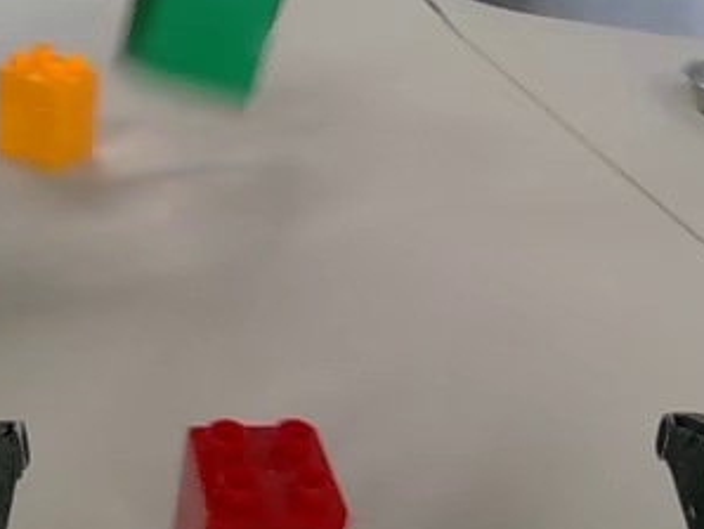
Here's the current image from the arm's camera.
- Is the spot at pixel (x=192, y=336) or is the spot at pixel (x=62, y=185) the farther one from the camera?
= spot at pixel (x=62, y=185)
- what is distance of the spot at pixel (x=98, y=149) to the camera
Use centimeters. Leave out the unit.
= 42.4
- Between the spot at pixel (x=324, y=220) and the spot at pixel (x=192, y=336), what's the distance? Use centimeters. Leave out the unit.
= 11.9
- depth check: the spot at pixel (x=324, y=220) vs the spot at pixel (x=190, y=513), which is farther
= spot at pixel (x=324, y=220)
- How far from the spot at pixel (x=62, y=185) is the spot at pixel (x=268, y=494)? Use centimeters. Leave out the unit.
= 23.4
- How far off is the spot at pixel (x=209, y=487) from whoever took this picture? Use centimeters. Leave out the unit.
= 19.4
